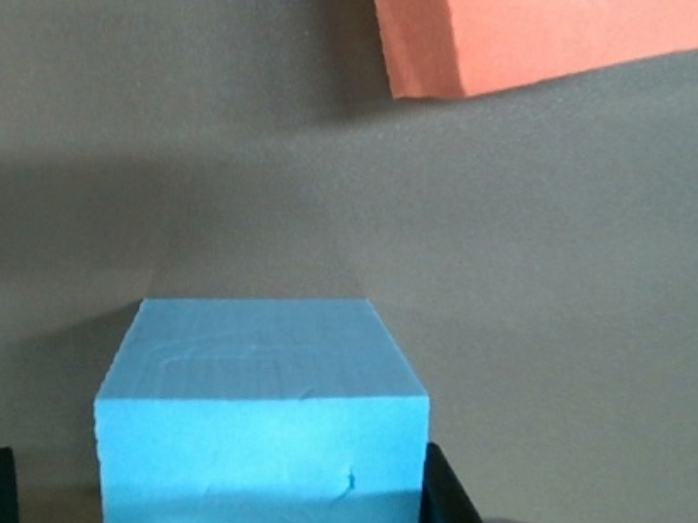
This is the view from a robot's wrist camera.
<question>With respect to the gripper, is the light blue block located at 257,488 located on the left or on the right?</question>
<answer>right</answer>
